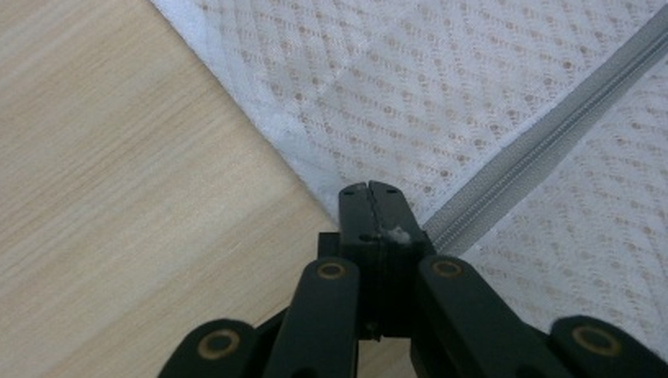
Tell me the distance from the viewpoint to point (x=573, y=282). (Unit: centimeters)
About 11.9 cm.

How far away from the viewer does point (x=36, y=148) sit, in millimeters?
About 128 mm.

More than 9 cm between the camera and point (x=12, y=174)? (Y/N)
Y.

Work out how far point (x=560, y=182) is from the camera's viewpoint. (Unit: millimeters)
About 124 mm.

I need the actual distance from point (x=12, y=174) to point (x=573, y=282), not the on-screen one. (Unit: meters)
About 0.200 m.

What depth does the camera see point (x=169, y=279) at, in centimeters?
About 12.2 cm.

